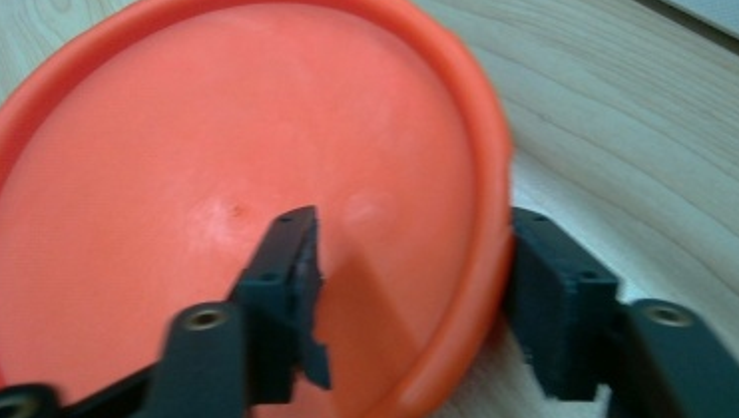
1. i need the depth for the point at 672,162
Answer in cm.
11.8
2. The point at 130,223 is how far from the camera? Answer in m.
0.110
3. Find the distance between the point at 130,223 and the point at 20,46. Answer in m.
0.135
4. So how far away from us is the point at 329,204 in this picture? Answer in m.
0.105
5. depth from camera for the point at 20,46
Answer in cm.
18.3
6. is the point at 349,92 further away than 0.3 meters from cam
no
